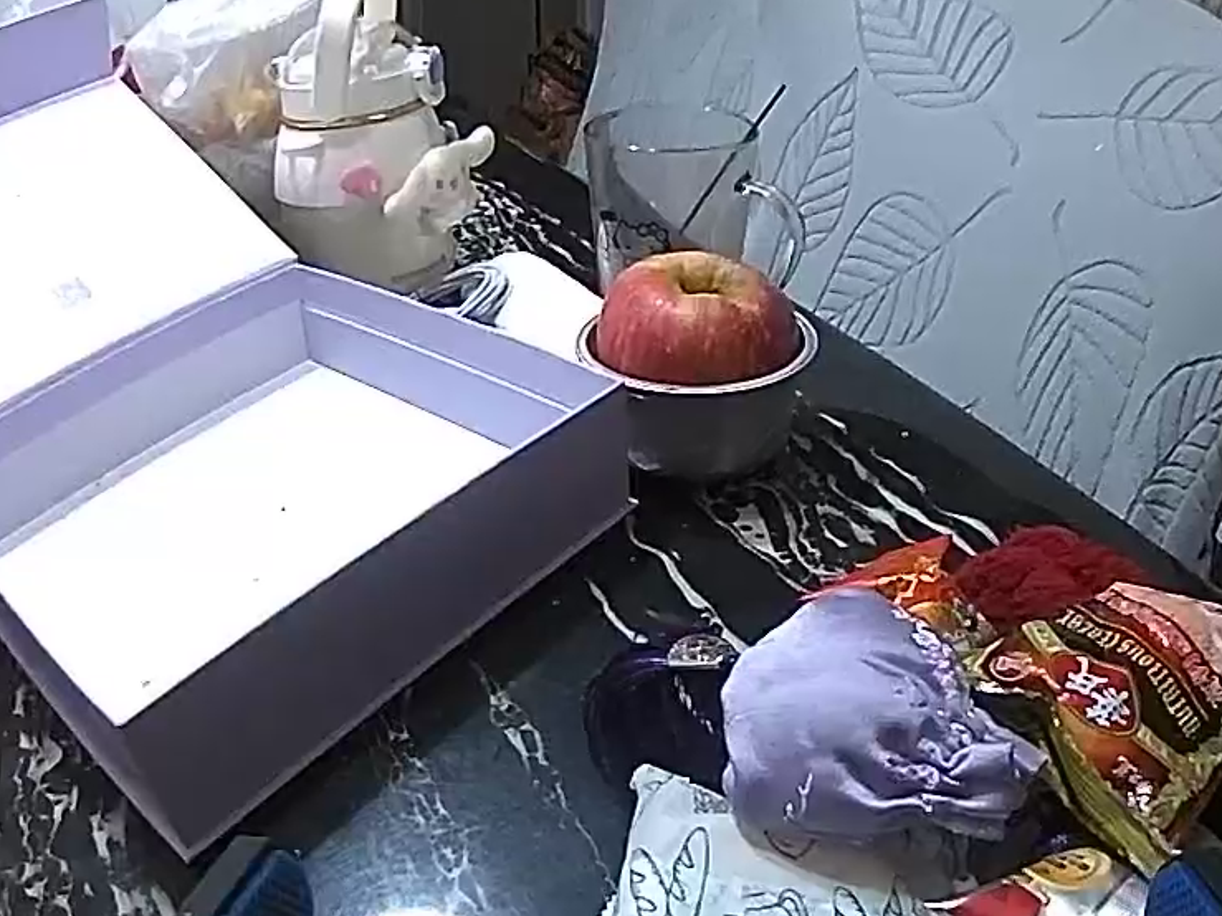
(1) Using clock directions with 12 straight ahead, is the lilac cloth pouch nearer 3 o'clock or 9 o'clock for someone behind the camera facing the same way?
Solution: 3 o'clock
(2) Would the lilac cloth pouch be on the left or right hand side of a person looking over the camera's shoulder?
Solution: right
